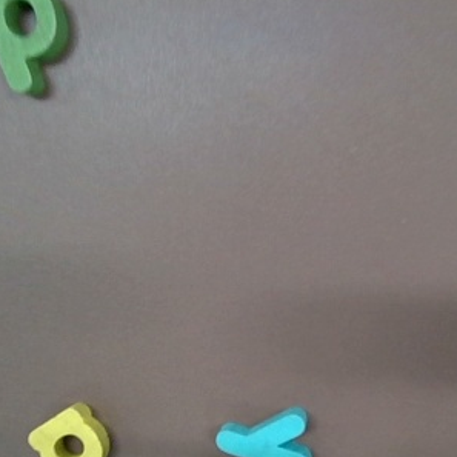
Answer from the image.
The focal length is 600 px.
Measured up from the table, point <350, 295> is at 0 cm.
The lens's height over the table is 20 cm.
